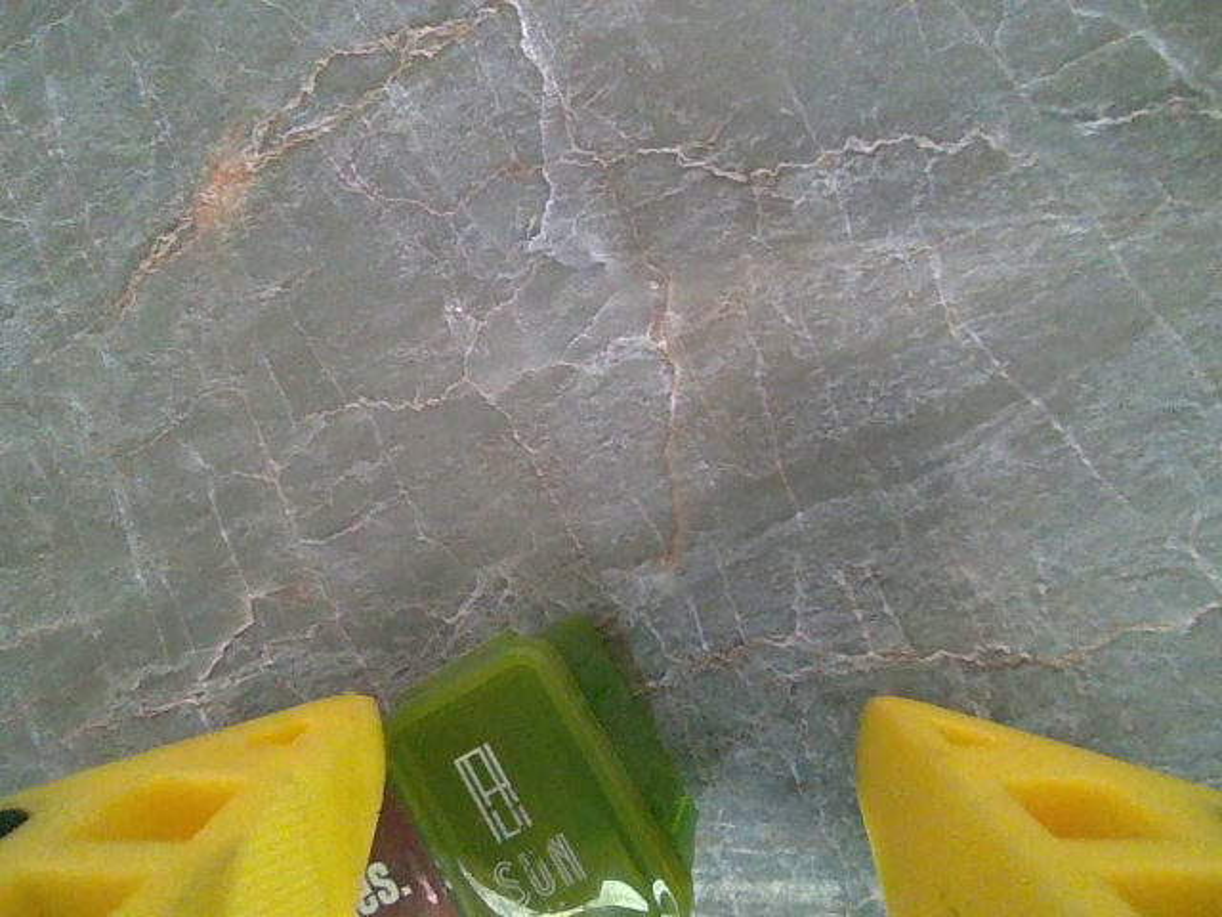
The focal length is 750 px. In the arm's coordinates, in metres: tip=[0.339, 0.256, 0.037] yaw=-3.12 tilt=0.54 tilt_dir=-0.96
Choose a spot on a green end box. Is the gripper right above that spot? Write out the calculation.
Green end box: pixel (527, 763)
Going straight down, the gripper lands at: (661, 686)
Offset right in the image ≈ -0.014 m
Offset up in the image ≈ -0.007 m
Image right, in the arm's axes = (cos(yaw), sin(yaw)) = (cos(-3.12), sin(-3.12)) = (-1.000, -0.022)
Image up, in the arm's axes = (-sin(yaw), cos(yaw)) = (0.022, -1.000)
Move = offset right * image right + offset up * image up = -0.014 * (-1.000, -0.022) + (-0.007) * (0.022, -1.000) = (0.014, 0.007) m
New position = tip + move = (0.339, 0.256) + (0.014, 0.007) = (0.353, 0.263) m
Length of the move = sqrt(0.014^2 + 0.007^2) = 0.016 m
Lined up (within 0.02 m)? 0.016 < 0.02, so yes
